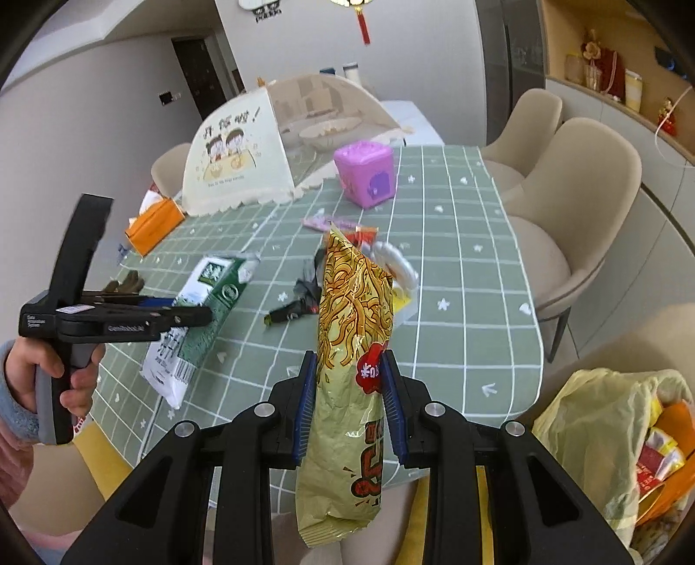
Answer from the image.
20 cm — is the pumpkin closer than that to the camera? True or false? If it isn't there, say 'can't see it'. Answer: can't see it
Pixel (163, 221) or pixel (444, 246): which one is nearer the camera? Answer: pixel (444, 246)
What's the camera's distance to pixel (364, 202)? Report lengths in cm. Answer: 41.6 cm
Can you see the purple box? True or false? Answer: true
